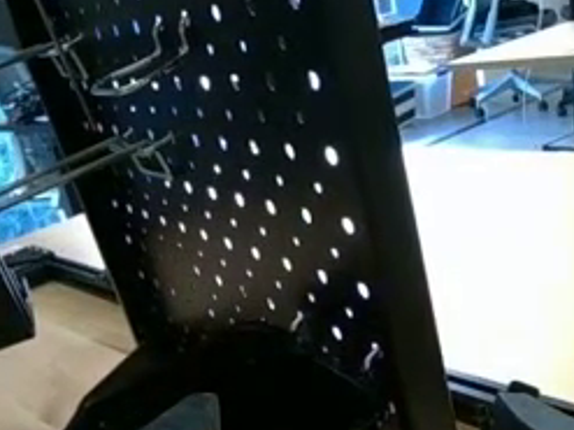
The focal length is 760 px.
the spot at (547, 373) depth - 44 cm.
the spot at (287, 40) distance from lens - 23 cm.
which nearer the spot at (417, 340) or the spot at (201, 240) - The spot at (417, 340).
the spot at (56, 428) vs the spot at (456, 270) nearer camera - The spot at (56, 428).
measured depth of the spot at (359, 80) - 22 cm.
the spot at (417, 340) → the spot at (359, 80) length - 8 cm.
